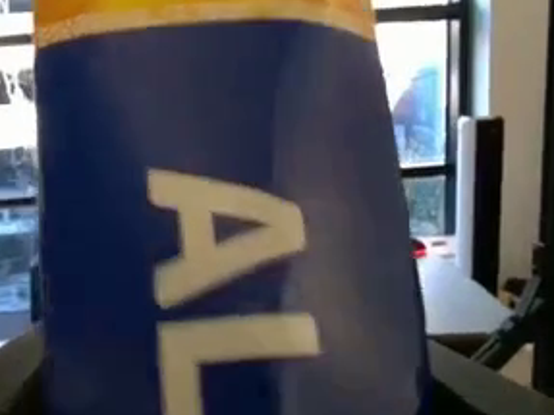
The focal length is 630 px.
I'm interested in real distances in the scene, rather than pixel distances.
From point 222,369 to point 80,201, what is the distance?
1.06 inches

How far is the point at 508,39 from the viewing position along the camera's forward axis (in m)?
3.462

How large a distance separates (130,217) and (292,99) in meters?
0.025

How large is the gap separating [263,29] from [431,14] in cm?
382.2

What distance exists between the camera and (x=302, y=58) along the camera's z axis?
82mm

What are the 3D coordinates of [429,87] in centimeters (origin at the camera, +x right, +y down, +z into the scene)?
(82.0, -66.4, 373.2)

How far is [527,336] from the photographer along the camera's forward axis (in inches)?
27.70

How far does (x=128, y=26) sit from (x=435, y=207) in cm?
380.6

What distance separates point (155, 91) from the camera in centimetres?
7.7

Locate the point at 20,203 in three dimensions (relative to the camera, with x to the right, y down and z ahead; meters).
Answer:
(-1.391, -0.023, 3.207)

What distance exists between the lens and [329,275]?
76 millimetres

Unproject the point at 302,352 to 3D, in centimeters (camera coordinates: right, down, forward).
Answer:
(0.3, 1.7, 7.3)

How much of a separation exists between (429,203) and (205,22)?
3790mm

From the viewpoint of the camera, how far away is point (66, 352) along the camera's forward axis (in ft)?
0.237

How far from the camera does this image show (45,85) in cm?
7.9

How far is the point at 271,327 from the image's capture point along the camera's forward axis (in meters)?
0.073

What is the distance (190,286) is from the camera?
7.3 centimetres
